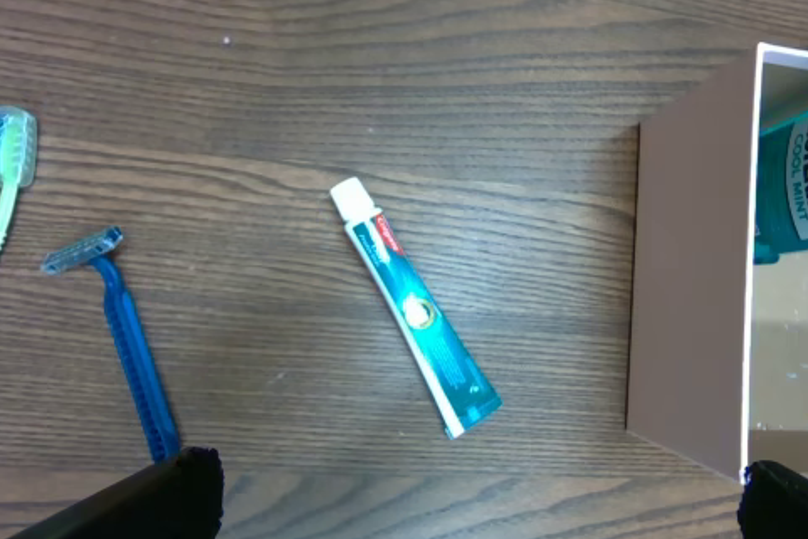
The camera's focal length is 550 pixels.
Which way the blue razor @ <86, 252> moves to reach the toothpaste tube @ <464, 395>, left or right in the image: right.
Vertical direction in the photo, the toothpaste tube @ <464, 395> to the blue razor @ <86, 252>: up.
